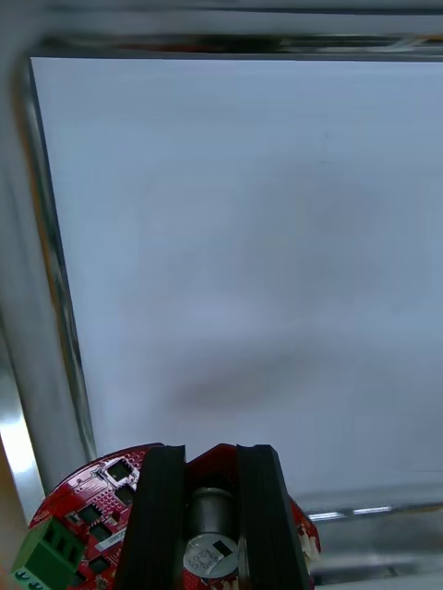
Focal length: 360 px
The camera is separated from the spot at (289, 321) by 15.9 cm.
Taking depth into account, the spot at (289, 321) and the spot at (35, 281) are 10.4 cm apart.
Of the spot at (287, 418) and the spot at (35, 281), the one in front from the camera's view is the spot at (35, 281).
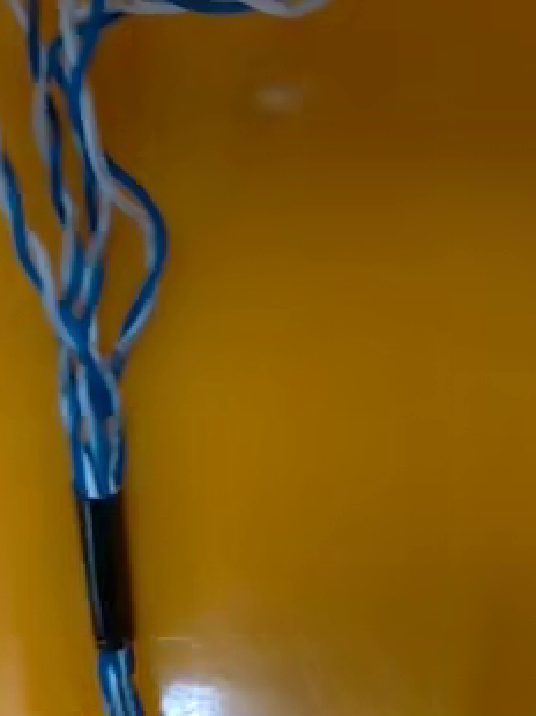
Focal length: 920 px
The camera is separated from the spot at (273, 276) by 9.8 cm.
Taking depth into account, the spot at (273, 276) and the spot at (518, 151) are 2.8 cm apart.
